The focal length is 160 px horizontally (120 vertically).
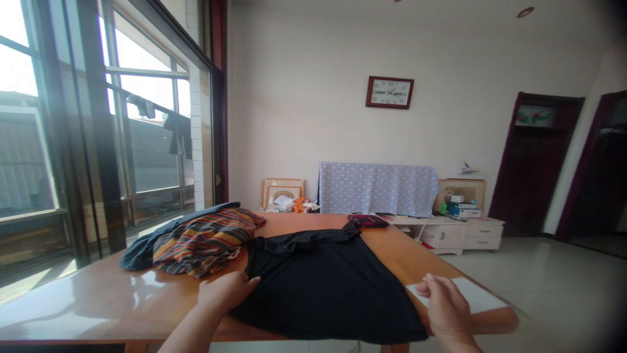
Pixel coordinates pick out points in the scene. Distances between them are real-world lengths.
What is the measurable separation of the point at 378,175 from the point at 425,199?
717mm

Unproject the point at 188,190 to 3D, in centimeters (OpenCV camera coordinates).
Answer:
(-277.0, 27.4, 342.1)

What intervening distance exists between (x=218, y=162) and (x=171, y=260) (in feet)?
4.200

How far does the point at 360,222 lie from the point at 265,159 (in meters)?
1.401

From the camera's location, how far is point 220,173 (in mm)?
1566

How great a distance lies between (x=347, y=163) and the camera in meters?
1.623

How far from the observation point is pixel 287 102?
1.669m

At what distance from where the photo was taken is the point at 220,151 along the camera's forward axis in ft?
4.955

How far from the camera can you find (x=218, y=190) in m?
1.589

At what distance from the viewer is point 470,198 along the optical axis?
221.4 centimetres

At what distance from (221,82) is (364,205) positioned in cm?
206.7

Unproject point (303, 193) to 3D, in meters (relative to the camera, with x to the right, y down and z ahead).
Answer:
(-0.135, 0.198, 1.878)

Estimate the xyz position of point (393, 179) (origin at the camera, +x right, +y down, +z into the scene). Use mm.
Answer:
(865, -21, 1733)

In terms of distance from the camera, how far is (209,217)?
2.171 feet

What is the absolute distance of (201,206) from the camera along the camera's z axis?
168.2 cm

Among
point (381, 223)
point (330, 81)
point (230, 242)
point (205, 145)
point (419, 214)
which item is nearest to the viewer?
point (230, 242)

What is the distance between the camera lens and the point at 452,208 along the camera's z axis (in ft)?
6.359

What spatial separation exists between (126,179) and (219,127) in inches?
89.49

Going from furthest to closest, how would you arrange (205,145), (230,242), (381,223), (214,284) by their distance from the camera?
1. (205,145)
2. (381,223)
3. (230,242)
4. (214,284)

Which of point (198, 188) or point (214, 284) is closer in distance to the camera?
point (214, 284)

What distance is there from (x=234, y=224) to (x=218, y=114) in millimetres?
1423

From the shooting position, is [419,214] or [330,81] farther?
[419,214]

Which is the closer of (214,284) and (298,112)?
(214,284)
